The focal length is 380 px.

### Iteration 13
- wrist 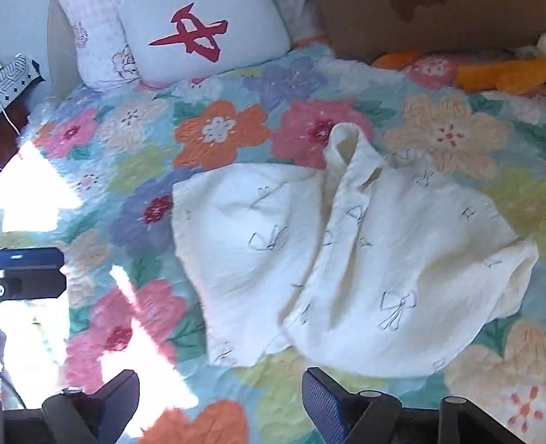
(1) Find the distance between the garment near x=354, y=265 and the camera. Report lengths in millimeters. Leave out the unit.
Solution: 291
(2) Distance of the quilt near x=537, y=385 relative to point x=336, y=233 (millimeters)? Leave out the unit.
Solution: 212
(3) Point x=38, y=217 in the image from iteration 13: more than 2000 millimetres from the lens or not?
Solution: no
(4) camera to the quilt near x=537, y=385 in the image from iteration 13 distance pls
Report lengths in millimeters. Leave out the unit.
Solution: 240

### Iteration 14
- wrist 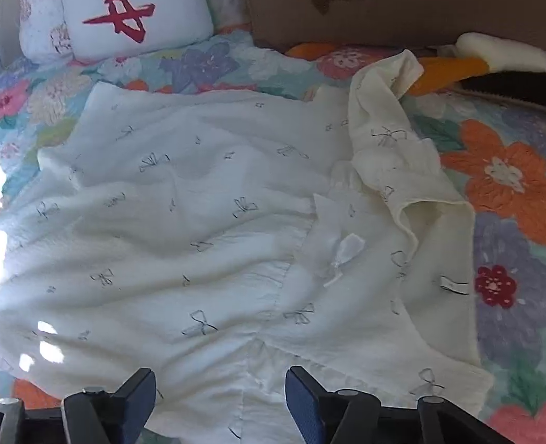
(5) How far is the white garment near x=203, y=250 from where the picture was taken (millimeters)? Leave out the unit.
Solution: 378
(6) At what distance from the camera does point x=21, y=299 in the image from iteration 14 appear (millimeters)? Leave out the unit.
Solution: 365
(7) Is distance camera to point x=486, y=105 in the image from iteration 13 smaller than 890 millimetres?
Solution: yes
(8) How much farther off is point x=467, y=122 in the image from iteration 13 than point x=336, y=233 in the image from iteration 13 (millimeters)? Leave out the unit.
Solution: 164
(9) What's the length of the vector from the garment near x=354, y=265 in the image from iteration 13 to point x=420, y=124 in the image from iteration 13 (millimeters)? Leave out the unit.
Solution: 301
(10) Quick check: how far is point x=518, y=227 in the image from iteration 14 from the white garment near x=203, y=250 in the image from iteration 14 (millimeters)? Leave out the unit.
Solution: 347
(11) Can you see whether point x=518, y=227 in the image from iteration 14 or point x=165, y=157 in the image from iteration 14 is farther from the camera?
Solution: point x=165, y=157 in the image from iteration 14
